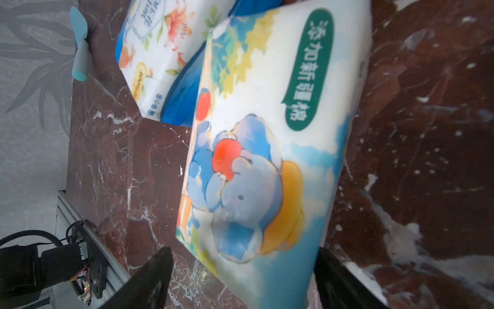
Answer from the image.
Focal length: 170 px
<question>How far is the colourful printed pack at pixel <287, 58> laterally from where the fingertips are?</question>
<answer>2.0 cm to the right or so.</answer>
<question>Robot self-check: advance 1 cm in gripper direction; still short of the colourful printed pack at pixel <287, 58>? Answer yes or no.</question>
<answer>Yes</answer>
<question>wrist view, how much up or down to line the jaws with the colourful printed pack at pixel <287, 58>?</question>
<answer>That's 8.9 cm up, gripper frame.</answer>
